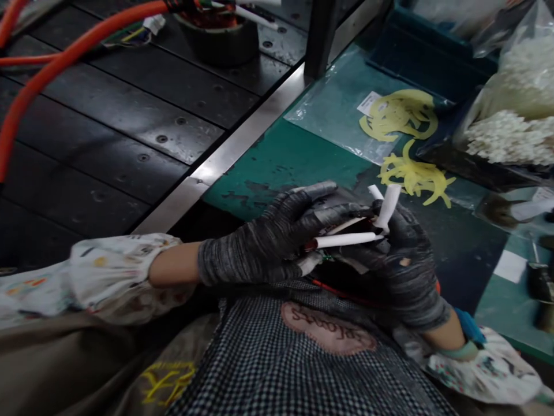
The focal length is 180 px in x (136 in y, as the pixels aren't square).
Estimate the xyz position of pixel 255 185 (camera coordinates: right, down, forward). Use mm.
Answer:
(-33, -49, 305)

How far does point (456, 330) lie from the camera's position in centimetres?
16.9

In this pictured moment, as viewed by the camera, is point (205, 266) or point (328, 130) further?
point (328, 130)

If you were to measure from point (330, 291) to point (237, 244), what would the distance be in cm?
29.3

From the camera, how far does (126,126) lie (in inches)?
12.98

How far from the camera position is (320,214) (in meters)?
0.153

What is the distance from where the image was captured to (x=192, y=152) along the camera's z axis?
1.040 feet

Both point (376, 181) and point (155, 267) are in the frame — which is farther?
point (376, 181)

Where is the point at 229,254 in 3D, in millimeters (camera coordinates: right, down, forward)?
(-44, 59, 176)

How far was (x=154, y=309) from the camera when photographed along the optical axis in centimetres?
20.1

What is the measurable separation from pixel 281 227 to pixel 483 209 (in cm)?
38.8

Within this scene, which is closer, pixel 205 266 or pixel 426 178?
pixel 205 266

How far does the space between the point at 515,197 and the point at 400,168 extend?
235mm

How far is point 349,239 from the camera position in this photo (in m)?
0.162

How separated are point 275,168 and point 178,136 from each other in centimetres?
17.5

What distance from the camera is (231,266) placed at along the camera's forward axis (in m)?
0.172

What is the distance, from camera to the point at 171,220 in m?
0.306

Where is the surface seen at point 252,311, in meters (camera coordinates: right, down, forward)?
(-0.027, 0.159, 0.212)

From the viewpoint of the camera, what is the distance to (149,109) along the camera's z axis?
0.330m

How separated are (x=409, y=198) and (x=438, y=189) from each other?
0.058 m

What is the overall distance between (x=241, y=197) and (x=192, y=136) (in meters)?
0.157
